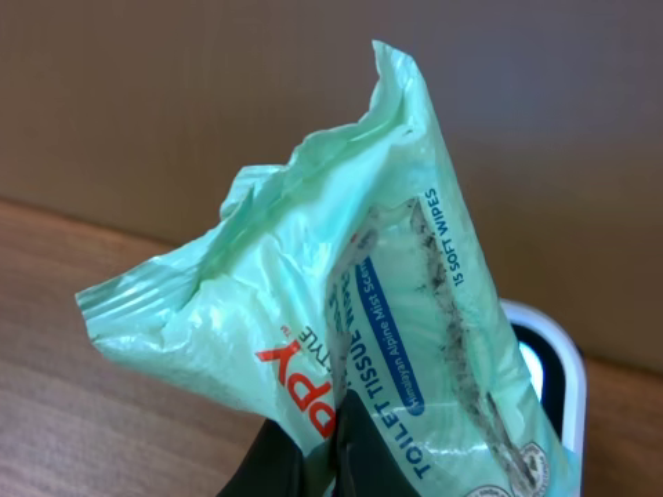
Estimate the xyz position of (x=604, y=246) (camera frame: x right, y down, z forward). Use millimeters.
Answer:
(111, -1, 184)

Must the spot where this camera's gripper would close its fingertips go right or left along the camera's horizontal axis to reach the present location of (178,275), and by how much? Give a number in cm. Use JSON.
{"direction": "left", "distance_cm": 2.5}

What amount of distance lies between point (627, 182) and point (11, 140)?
0.309m

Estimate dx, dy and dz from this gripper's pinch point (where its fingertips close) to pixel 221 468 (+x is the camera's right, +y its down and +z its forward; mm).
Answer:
(-46, 64, 103)

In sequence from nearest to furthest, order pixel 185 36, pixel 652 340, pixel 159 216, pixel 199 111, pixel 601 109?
pixel 601 109, pixel 185 36, pixel 199 111, pixel 652 340, pixel 159 216

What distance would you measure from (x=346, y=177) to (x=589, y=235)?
13.6 cm

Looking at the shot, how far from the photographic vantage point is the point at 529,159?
16.4 cm

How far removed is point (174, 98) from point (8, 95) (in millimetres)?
105

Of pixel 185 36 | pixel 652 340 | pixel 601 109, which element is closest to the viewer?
pixel 601 109

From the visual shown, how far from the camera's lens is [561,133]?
0.502 ft

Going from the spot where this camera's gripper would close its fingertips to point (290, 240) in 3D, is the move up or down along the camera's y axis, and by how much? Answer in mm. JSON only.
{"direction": "up", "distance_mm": 36}

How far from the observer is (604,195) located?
6.54 inches

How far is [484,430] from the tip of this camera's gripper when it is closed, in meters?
0.050

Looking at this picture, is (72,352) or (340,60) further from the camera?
(72,352)

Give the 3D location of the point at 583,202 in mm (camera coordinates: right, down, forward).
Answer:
(95, -17, 171)

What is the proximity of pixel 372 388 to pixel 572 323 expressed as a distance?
0.530ft

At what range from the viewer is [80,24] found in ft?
0.584

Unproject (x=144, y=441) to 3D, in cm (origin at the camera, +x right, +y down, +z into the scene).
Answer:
(-8.7, 8.9, 20.5)

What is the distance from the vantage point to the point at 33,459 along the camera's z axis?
7.83 inches

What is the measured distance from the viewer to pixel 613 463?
20.5 centimetres

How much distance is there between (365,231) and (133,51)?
145mm

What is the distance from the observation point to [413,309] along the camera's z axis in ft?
0.351

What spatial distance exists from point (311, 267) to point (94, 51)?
6.59 inches

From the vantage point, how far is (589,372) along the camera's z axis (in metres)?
0.233

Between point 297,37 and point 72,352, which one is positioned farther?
point 72,352

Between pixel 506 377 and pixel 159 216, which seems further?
pixel 159 216

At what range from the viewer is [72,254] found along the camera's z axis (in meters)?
0.273
